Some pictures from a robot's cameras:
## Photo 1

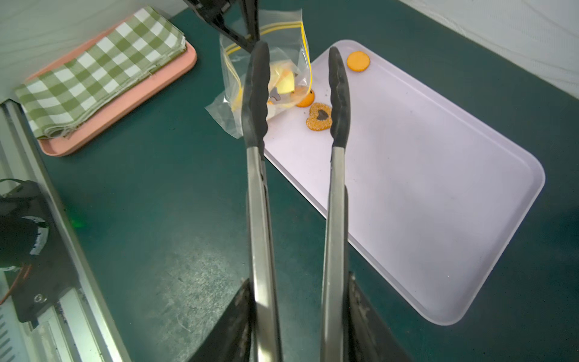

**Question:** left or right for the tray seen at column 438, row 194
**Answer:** right

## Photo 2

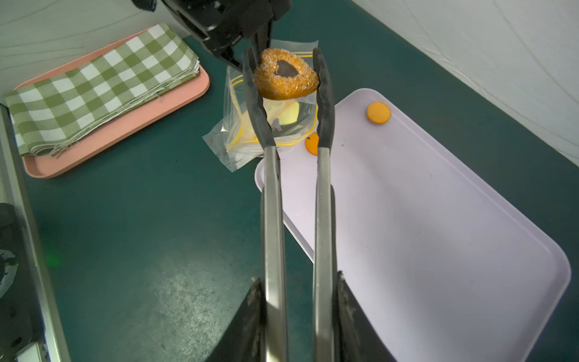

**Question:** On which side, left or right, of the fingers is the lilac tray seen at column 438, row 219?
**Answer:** right

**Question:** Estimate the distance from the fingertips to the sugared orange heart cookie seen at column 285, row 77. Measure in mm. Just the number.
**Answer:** 117

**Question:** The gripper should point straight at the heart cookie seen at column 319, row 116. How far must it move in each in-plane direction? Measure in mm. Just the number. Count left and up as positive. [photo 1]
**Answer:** [-36, +17]

